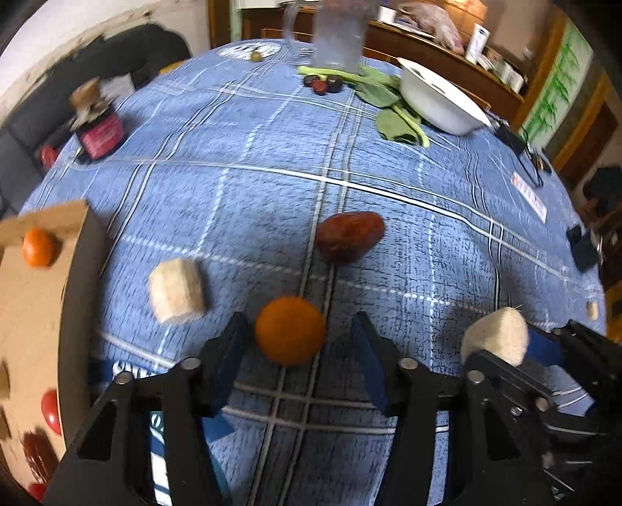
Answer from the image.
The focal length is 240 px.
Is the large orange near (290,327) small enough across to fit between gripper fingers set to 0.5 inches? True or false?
false
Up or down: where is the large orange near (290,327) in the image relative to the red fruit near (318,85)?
down
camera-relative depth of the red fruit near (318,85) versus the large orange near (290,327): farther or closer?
farther
